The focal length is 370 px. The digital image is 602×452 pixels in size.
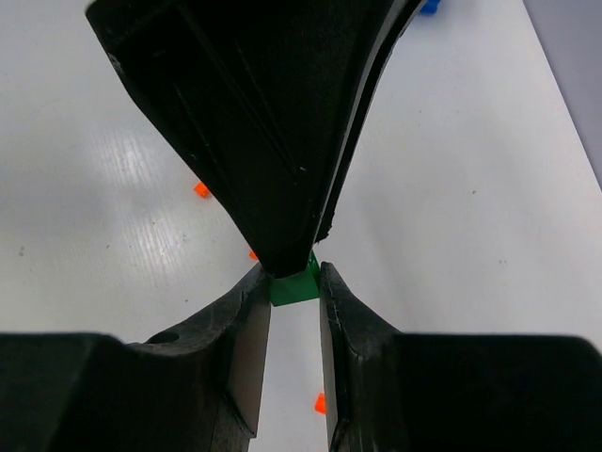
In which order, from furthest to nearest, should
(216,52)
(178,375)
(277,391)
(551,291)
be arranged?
1. (551,291)
2. (277,391)
3. (216,52)
4. (178,375)

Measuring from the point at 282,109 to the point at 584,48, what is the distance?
448mm

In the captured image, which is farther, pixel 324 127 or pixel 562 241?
pixel 562 241

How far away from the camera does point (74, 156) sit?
1.239 ft

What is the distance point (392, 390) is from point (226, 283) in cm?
35.9

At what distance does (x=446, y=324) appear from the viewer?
1.290 ft

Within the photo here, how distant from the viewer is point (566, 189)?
419 millimetres

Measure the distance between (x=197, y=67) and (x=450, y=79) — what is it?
15.60 inches

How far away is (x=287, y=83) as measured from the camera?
9.3 cm

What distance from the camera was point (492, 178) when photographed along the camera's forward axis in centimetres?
41.2

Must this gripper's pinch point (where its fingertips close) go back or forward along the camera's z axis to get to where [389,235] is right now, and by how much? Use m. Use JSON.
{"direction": "forward", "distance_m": 0.247}

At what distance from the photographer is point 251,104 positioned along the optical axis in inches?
3.77

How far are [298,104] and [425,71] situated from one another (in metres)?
0.378

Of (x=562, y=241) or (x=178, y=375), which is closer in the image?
(x=178, y=375)

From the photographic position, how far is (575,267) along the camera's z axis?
41.1 centimetres

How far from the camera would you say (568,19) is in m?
0.395

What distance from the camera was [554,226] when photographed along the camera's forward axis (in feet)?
1.356

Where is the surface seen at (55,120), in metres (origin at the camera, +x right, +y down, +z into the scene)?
(-0.262, -0.108, 0.379)

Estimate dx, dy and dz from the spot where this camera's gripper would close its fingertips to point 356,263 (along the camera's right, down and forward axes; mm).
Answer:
(56, 23, 242)

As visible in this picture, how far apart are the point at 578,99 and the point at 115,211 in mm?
522

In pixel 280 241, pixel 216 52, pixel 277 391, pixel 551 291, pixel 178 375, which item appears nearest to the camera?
pixel 178 375

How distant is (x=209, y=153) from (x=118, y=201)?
12.61 inches

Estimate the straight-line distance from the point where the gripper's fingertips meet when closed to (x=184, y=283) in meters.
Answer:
0.260

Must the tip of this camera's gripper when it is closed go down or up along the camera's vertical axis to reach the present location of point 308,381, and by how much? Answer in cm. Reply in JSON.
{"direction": "down", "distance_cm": 14.3}

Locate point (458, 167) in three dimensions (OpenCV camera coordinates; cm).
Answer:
(16.7, -6.3, 41.0)

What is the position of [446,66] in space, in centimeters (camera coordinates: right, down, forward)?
(15.8, -18.0, 42.0)

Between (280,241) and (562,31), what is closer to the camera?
(280,241)
